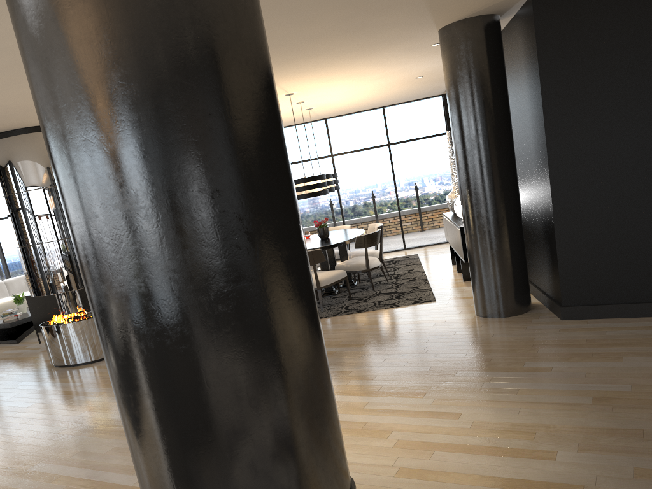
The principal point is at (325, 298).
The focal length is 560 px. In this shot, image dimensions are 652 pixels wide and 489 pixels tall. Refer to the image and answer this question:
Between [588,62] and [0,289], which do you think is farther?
[0,289]

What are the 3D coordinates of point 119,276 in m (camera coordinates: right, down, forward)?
(-0.74, -0.08, 2.00)

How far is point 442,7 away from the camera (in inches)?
174

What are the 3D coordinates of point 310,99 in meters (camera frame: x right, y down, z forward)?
(-0.22, -2.81, 7.95)

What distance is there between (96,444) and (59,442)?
1.32 ft

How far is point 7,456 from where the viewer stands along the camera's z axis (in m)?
4.29

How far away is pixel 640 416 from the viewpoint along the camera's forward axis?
315cm

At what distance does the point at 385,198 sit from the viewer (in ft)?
35.7

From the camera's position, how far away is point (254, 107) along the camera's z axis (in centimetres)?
206

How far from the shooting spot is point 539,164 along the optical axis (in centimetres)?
506

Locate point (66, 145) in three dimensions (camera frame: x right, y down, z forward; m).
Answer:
(-0.89, -0.53, 1.93)

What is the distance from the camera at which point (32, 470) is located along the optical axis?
395 cm

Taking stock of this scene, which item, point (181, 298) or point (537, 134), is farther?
point (537, 134)

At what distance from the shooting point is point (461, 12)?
4.67 m

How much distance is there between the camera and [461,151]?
17.3ft

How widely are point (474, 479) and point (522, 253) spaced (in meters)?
3.10

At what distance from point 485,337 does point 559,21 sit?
2.64 meters

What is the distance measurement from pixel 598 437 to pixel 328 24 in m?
3.43

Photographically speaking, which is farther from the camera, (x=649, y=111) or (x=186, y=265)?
(x=649, y=111)

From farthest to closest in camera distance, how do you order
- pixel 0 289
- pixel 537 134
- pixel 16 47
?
pixel 0 289 → pixel 537 134 → pixel 16 47

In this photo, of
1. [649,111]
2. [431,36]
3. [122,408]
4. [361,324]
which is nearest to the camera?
[122,408]

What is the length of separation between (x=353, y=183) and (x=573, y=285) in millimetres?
6538

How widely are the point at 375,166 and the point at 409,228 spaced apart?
1.36 meters
